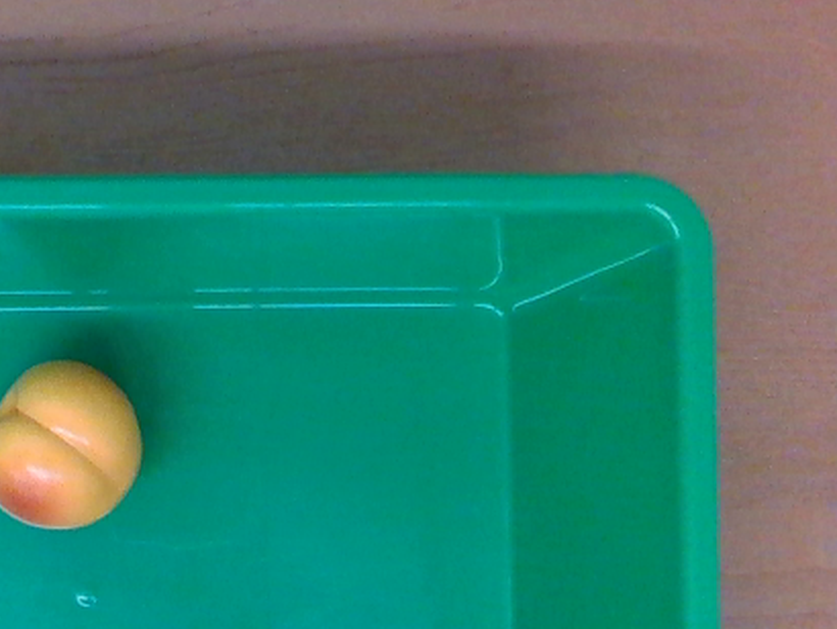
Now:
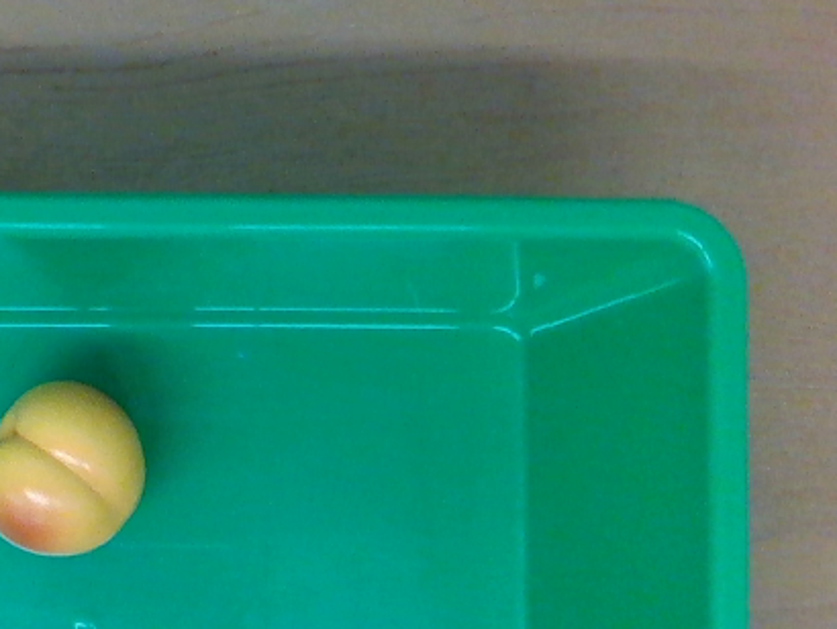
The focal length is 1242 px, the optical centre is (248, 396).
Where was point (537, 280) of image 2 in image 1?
[518, 256]
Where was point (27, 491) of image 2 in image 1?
[28, 465]
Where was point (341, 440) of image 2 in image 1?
[332, 415]
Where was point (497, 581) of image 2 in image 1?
[484, 549]
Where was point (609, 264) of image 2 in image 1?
[584, 238]
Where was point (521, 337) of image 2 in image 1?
[504, 314]
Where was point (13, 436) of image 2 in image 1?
[14, 413]
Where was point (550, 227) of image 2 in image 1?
[526, 202]
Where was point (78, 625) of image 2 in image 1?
[80, 598]
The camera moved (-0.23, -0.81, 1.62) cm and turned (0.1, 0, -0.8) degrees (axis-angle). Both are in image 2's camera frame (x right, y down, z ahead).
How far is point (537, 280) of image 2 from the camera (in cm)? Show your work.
Match in image 1: (518, 256)
Lens distortion: small
Corrected for the turn = (518, 256) rotated by (-0.1, 0, 0.8) degrees = (520, 262)
Parallax in y = 262 - 280 = -18 px
Pixels from centre = 262 - 396 = -134 px
Depth = (focal length * move down - pixels from centre * move ahead) / parallax = (1242 * (-0.81) - (-134) * 1.62) / (-18) = (-1006.02 - (-217.08)) / (-18) = -788.94 / (-18) = 43.8 cm
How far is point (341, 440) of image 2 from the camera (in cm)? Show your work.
Match in image 1: (332, 415)
Lens distortion: small
Corrected for the turn = (332, 415) rotated by (-0.1, 0, 0.8) degrees = (332, 418)
Parallax in y = 418 - 440 = -22 px
Pixels from centre = 418 - 396 = 22 px
Depth = (focal length * move down - pixels from centre * move ahead) / parallax = (1242 * (-0.81) - 22 * 1.62) / (-22) = (-1006.02 - 35.64) / (-22) = -1041.66 / (-22) = 47.3 cm
